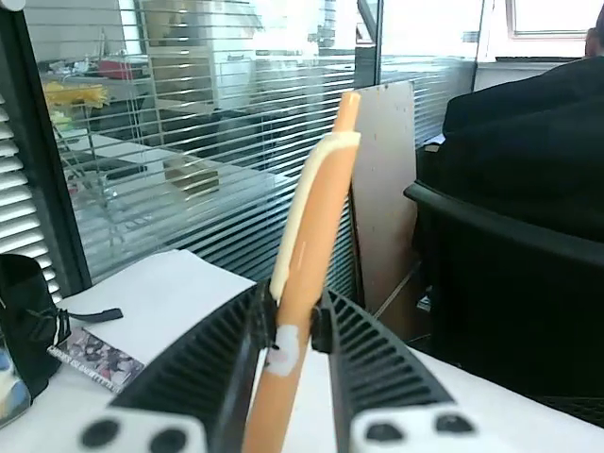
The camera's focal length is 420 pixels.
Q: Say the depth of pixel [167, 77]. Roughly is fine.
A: 31 in
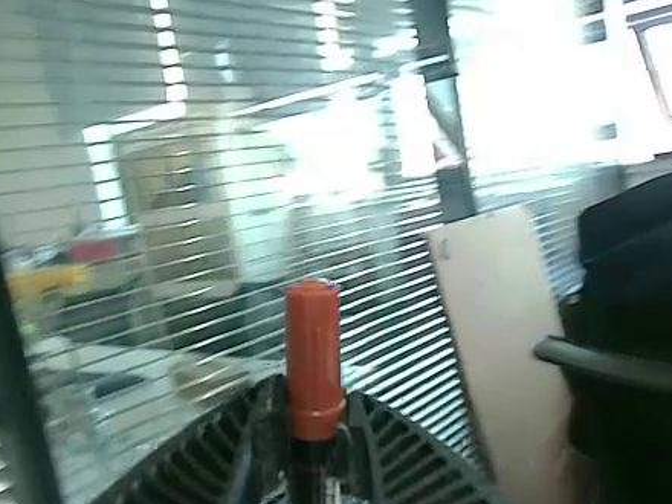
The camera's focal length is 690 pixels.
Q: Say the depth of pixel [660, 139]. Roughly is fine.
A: 96 in
